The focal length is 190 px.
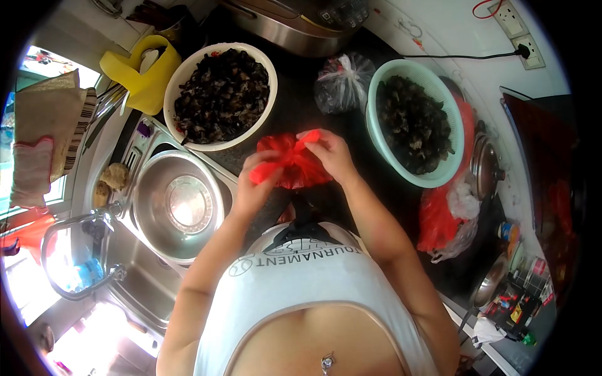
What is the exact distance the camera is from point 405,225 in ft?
1.978

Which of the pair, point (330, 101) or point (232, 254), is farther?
point (330, 101)

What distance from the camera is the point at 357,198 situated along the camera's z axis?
13.43 inches

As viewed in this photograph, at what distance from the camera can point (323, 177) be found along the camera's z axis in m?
0.428

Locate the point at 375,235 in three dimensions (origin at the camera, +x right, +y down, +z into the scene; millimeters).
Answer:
(159, 86, 329)

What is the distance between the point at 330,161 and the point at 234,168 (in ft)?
0.799

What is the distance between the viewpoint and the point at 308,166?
0.408m

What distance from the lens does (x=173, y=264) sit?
46.8cm

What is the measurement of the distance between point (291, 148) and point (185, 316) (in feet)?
1.208

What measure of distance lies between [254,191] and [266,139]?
0.486ft

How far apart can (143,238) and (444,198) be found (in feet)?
2.968

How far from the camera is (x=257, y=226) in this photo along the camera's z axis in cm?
47.9

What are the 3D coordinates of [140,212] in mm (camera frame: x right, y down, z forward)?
(-471, 71, 468)

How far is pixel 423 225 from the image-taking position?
0.450 metres

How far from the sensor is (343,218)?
1.513ft

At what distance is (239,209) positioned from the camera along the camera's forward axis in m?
0.338

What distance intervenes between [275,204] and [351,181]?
213mm

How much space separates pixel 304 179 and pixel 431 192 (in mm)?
390

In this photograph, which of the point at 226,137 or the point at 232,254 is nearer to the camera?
the point at 232,254

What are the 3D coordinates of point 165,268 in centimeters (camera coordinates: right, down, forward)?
(-52.8, 33.6, 64.5)
